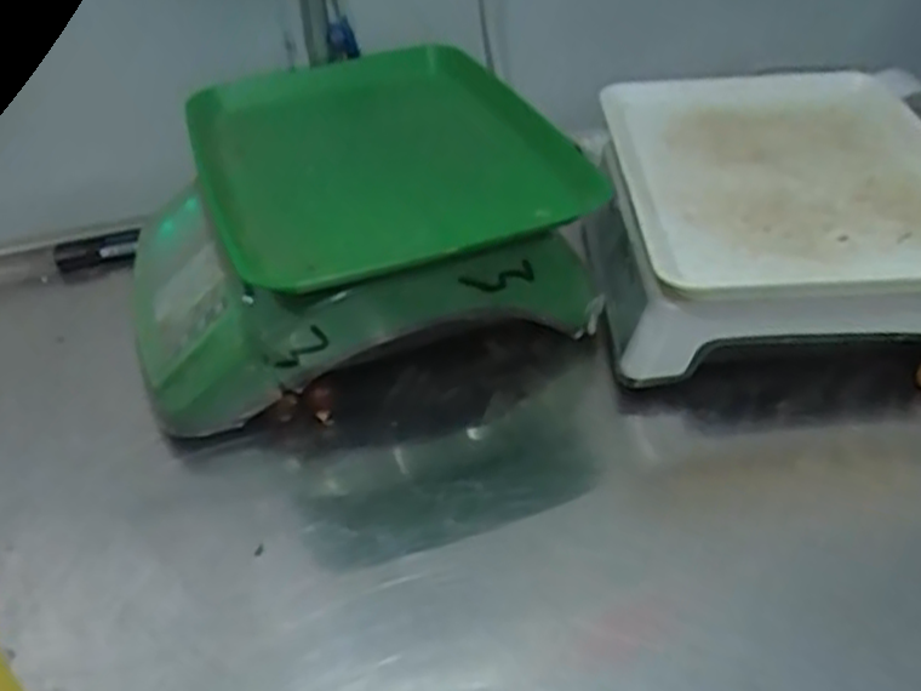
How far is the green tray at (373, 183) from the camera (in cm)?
57.5
